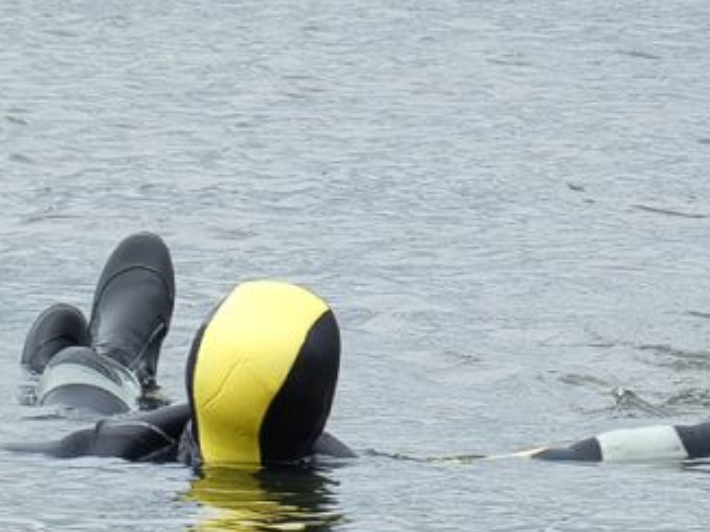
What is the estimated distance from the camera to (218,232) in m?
26.4

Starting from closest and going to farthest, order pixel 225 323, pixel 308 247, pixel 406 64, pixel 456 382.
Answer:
pixel 225 323 < pixel 456 382 < pixel 308 247 < pixel 406 64

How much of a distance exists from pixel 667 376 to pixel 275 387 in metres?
5.90

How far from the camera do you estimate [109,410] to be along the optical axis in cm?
1944

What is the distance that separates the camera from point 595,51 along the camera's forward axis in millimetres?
35761

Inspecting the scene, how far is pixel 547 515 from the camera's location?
16.1 metres

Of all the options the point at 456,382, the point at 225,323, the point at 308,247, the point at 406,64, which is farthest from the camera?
the point at 406,64

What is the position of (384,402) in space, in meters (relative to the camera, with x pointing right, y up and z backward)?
(0.11, -0.49, -20.59)

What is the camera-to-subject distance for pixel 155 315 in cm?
2080

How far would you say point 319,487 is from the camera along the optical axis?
54.7ft

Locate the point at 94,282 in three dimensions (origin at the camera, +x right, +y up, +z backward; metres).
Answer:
(-1.10, -0.07, -24.40)

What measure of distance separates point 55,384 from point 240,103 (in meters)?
13.3

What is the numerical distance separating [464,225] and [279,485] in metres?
10.4

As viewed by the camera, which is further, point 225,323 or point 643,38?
point 643,38

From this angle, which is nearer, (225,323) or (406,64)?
(225,323)

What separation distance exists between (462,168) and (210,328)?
13182 millimetres

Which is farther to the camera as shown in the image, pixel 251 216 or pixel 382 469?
pixel 251 216

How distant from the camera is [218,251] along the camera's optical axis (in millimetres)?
25600

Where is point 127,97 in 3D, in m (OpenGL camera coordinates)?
(-1.30, 0.97, -33.02)

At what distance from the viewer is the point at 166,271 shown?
21364 millimetres

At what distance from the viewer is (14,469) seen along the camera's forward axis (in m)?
17.1

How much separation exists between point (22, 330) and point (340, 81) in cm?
1168

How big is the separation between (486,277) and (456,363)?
3010mm
